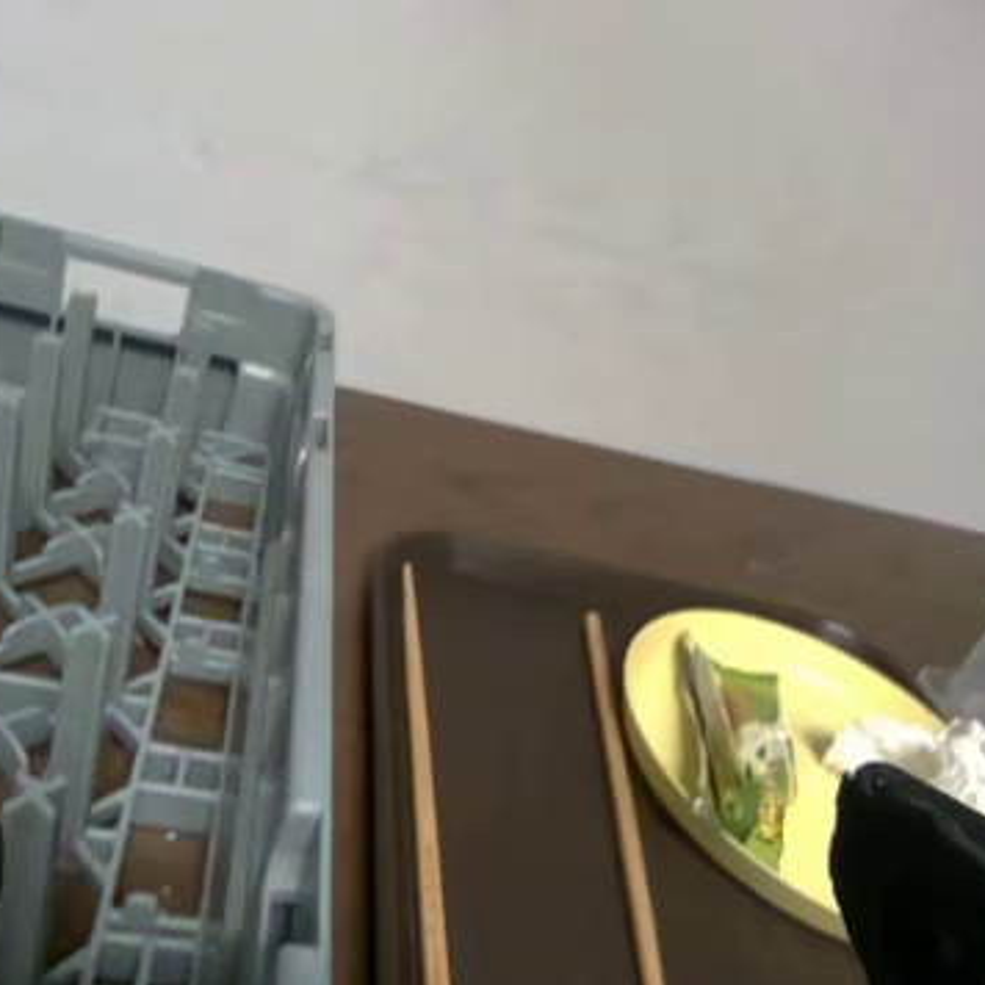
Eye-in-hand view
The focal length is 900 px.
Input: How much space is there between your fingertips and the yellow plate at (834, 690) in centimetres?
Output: 42.4 cm
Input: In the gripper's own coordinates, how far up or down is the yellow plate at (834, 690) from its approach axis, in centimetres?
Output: down: 21.4 cm
